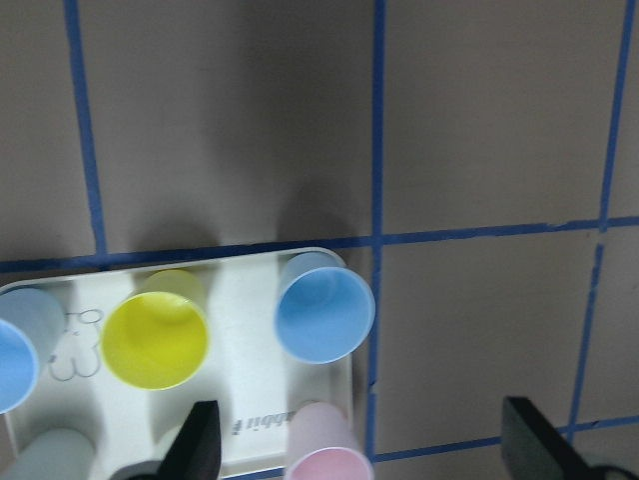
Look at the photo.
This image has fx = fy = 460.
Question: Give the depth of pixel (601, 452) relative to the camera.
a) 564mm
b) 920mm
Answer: a

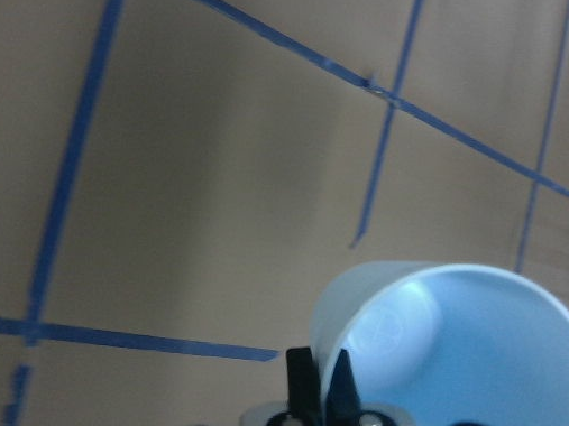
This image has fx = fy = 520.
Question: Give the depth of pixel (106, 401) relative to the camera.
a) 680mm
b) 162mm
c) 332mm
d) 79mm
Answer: c

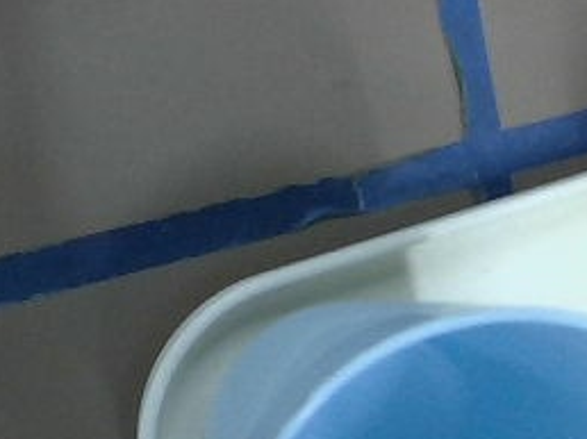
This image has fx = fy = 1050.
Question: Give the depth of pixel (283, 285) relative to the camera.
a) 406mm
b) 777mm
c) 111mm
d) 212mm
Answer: d

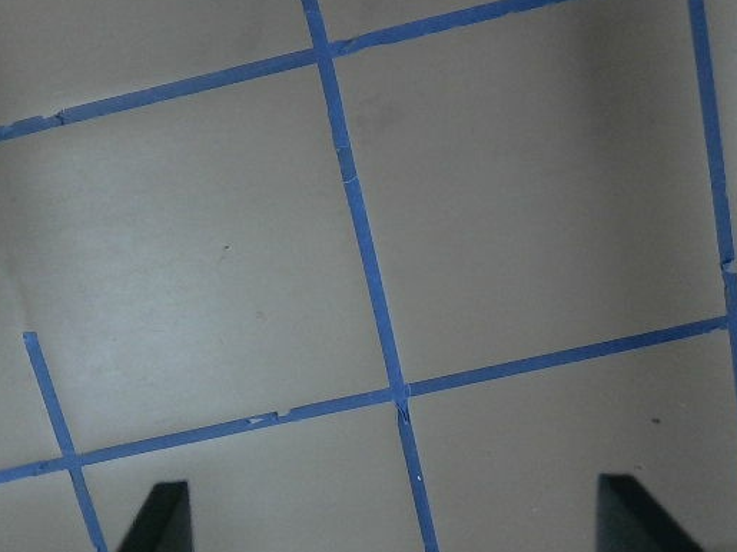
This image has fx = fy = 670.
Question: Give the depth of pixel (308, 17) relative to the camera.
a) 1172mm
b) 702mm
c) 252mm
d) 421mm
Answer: d

